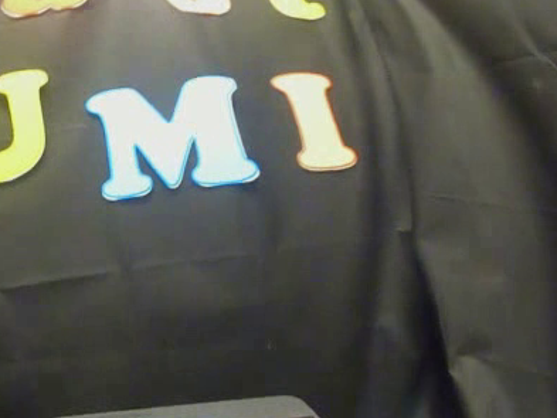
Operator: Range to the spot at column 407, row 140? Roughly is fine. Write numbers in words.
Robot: One hundred nineteen centimetres
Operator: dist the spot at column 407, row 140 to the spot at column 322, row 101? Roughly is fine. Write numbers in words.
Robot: Twenty-five centimetres
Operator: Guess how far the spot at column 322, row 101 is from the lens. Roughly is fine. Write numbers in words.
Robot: One hundred sixteen centimetres
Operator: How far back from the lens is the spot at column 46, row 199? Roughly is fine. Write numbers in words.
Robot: Ninety-one centimetres
